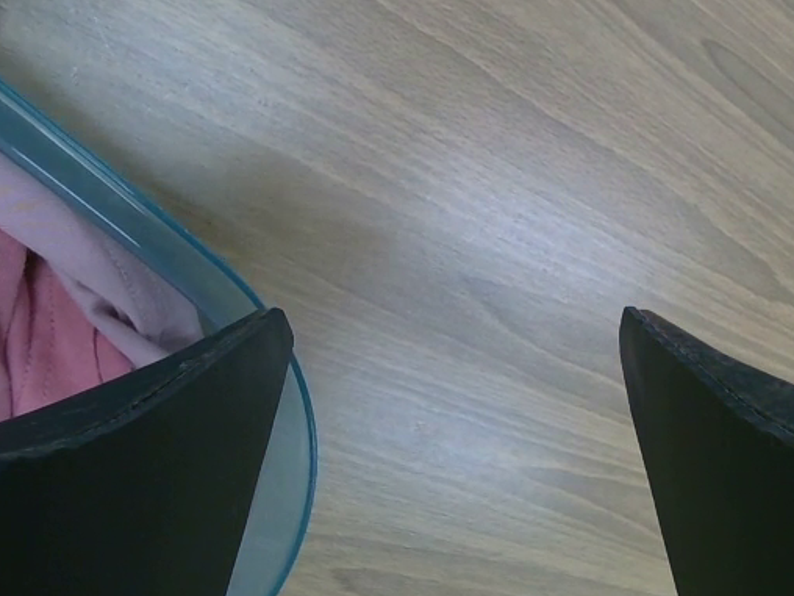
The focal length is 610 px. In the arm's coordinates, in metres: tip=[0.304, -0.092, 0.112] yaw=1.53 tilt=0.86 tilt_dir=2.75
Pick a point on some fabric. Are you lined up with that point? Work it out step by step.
Fabric: pixel (72, 313)
Spot straight below the gripper: (370, 274)
Offset right in the picture ~ -0.091 m
Offset up in the picture ~ 0.000 m
Picture right, in the arm's axes = (cos(yaw), sin(yaw)) = (cos(1.53), sin(1.53)) = (0.041, 0.999)
Picture up, in the arm's axes = (-sin(yaw), cos(yaw)) = (-0.999, 0.041)
Move = offset right * picture right + offset up * picture up = -0.091 * (0.041, 0.999) + 0.000 * (-0.999, 0.041) = (-0.004, -0.091) m
New position = tip + move = (0.304, -0.092) + (-0.004, -0.091) = (0.300, -0.183) m
Distance to move = sqrt((-0.004)**2 + (-0.091)**2) = 0.091 m
Lined up (within 0.02 m)? 0.091 >= 0.02, so no
